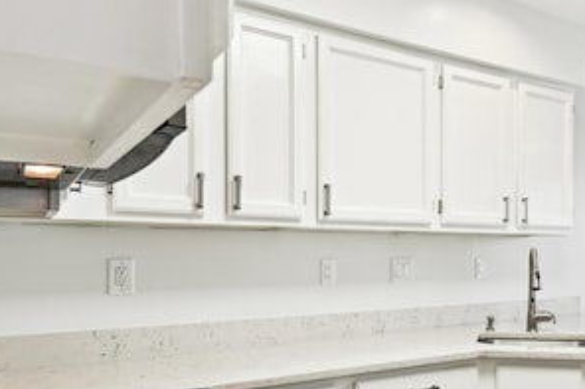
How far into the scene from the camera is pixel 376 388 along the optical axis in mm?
1900

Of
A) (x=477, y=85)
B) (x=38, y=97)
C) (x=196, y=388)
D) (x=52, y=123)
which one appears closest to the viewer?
(x=38, y=97)

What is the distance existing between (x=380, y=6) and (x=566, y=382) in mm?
1640

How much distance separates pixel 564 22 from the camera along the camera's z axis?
9.55 feet

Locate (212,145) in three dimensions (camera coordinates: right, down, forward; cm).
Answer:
(-25, -16, 209)

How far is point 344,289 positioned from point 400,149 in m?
0.67

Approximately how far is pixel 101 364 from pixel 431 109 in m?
1.61

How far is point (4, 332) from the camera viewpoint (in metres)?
2.05

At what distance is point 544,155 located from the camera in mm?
2769

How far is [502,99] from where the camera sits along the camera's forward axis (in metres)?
2.69

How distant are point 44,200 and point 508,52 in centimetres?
207

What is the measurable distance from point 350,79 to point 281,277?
2.79 ft

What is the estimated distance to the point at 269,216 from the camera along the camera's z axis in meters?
2.15

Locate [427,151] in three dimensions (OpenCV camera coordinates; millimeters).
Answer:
(584, -183, 2482)

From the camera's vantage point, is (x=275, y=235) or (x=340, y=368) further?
(x=275, y=235)

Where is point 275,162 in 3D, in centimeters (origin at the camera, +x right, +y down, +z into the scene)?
(-5, -11, 219)

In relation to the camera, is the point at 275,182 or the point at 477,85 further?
the point at 477,85

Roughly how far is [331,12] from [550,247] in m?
1.90

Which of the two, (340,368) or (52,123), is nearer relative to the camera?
(52,123)

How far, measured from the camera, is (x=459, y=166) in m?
2.55

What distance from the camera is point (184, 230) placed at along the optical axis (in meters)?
2.35

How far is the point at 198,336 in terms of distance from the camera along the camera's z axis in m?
2.27

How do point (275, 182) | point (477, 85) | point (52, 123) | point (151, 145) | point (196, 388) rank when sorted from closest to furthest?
point (52, 123), point (151, 145), point (196, 388), point (275, 182), point (477, 85)
